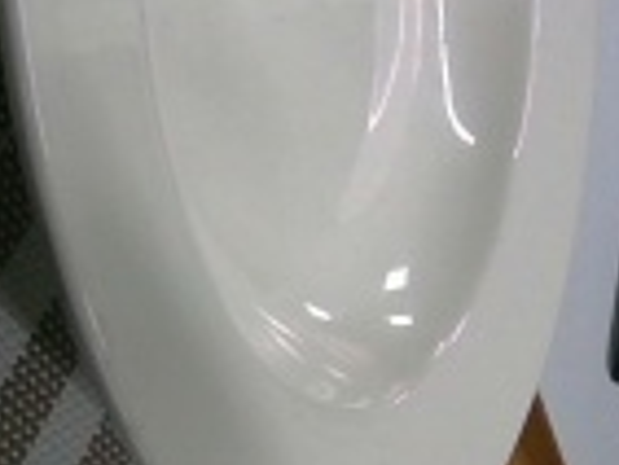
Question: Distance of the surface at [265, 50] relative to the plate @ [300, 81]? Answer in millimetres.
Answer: 14 millimetres

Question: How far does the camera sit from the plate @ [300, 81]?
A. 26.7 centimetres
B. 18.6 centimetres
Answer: B

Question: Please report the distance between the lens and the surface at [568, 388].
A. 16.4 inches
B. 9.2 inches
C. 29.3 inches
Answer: A

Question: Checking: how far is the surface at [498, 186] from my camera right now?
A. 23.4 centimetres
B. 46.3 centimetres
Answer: A

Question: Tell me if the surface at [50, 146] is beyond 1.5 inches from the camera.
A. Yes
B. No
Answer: A

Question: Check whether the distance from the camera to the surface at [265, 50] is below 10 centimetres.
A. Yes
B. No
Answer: B

